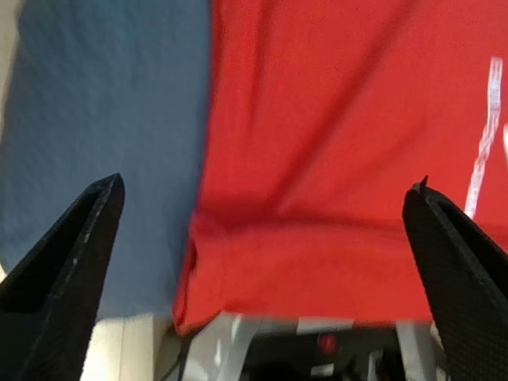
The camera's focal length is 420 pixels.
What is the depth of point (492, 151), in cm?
30.6
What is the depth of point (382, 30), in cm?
26.9
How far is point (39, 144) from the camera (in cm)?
25.0
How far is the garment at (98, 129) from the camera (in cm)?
26.4
